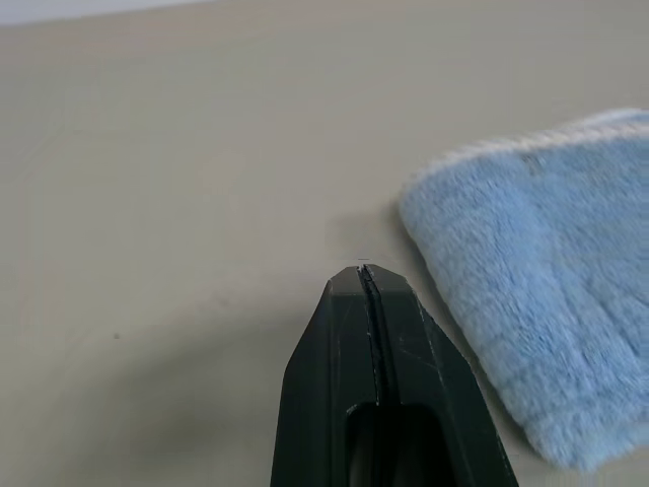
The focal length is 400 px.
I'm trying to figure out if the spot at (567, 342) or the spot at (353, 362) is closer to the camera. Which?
spot at (353, 362)
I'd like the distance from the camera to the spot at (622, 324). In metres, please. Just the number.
0.112
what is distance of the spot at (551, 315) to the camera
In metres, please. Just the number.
0.112
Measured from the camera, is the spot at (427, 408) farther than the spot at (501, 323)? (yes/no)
no
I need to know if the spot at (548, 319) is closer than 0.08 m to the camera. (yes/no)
no
